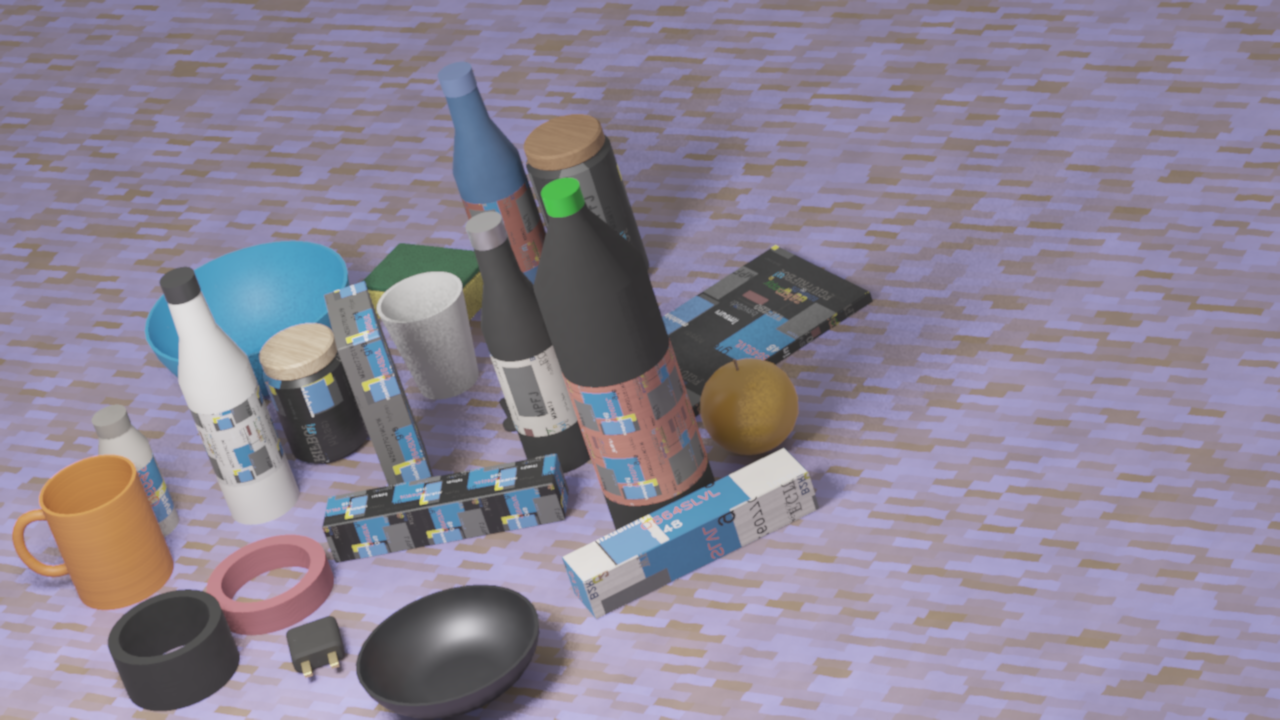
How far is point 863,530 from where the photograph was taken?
3412 mm

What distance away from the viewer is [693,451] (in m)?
3.450

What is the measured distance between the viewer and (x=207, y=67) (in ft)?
14.332

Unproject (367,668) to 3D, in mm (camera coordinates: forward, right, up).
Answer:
(3387, -210, -238)

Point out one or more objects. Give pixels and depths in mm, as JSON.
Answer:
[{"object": "bottle", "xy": [491, 168], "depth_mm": 3742}, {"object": "mug", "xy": [100, 533], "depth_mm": 3564}]

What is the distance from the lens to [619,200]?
375.8cm

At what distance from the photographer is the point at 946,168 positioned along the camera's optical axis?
3.825 metres

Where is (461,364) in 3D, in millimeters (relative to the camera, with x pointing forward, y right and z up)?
(3722, -151, -4)

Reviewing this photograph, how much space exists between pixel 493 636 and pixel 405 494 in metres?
0.196

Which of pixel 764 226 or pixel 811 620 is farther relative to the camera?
pixel 764 226

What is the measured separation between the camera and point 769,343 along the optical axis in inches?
143.73

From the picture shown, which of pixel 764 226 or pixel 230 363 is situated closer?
pixel 230 363

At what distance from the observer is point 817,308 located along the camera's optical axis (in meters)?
3.675

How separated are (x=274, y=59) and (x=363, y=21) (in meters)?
0.097

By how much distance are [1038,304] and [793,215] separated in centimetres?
30.5

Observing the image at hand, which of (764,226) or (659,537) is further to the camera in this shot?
(764,226)

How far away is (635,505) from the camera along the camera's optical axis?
345.3 centimetres

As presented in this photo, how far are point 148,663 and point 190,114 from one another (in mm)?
980
